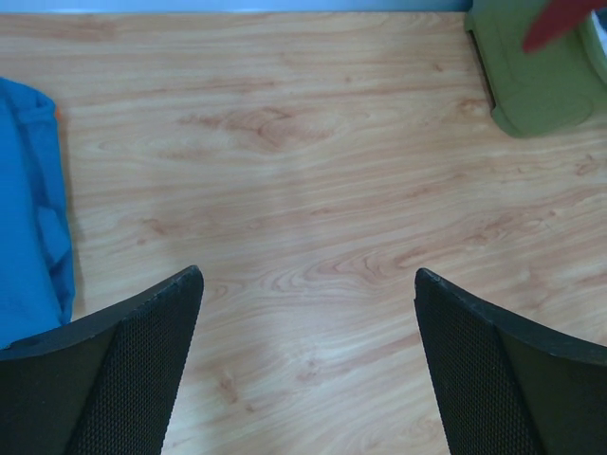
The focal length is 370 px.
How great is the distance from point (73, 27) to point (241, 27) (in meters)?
0.18

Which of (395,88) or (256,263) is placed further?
(395,88)

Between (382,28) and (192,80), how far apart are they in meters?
0.28

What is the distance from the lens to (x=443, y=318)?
0.389ft

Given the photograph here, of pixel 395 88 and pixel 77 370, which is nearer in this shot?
pixel 77 370

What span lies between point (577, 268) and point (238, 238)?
50.7cm

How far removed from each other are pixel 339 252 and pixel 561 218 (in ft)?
1.23

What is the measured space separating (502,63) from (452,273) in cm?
29.8

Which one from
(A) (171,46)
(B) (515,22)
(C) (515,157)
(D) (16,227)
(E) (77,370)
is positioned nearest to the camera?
(E) (77,370)

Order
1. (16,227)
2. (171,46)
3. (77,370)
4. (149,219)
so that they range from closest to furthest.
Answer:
1. (77,370)
2. (16,227)
3. (149,219)
4. (171,46)

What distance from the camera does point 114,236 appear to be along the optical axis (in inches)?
14.33

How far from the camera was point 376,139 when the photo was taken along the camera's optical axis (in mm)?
479

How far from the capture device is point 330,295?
0.42 m

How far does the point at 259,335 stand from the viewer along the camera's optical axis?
39.2 cm

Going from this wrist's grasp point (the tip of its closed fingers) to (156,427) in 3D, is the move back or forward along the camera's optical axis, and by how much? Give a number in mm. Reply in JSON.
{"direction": "back", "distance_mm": 42}

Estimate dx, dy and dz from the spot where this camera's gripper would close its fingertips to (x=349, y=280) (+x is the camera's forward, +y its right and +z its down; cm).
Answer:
(28.6, 4.7, 3.8)

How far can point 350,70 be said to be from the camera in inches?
19.07

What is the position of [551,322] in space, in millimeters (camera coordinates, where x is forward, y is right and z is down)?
(521, 344, 132)

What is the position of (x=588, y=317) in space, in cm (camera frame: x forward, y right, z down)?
(54.4, 41.5, 12.9)

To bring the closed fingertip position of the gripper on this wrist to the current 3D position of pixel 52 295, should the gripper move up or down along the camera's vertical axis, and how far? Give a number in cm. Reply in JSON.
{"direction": "down", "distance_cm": 3.1}

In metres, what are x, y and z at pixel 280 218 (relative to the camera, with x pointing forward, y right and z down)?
(0.421, -0.034, -0.013)

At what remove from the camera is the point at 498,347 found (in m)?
0.08

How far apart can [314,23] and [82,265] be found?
398mm

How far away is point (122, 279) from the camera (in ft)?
1.18

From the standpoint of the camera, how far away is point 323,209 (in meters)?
0.44

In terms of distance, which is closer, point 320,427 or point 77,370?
point 77,370

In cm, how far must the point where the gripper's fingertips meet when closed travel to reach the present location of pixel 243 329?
26.3
